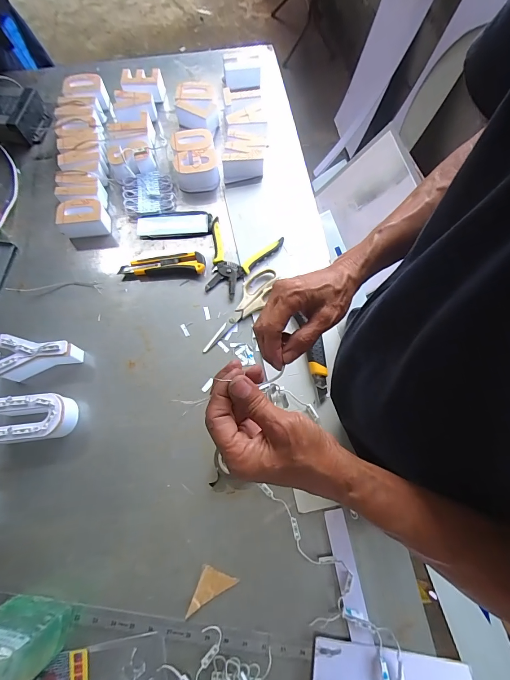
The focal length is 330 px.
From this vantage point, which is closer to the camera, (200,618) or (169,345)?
(200,618)

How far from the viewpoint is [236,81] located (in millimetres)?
751

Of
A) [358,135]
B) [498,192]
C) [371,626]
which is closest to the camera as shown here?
[498,192]

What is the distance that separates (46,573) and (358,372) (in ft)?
1.682

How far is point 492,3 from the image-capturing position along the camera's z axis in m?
0.936

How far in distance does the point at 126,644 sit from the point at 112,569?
3.47 inches

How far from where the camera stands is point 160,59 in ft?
2.589

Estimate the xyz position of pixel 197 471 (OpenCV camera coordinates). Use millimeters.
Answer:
(-89, 204, 506)

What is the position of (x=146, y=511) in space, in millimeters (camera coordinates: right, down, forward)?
(-163, 258, 490)

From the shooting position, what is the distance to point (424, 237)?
33.1cm

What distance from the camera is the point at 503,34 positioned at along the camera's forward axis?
250 mm

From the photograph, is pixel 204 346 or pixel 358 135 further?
pixel 358 135

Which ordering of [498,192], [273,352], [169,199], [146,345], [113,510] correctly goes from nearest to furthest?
[498,192] < [273,352] < [113,510] < [146,345] < [169,199]

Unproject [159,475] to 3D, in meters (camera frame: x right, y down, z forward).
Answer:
(-0.147, 0.210, 0.505)

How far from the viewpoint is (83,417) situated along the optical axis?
20.79 inches

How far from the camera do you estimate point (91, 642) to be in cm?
43.0

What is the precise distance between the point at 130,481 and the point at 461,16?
154.4 cm

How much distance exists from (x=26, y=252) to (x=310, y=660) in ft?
2.684

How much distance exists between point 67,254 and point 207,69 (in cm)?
58.1

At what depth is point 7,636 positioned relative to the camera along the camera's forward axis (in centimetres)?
35.8

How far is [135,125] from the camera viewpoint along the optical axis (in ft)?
2.217

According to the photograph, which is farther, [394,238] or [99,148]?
[99,148]

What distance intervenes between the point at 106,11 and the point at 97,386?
8.566 ft
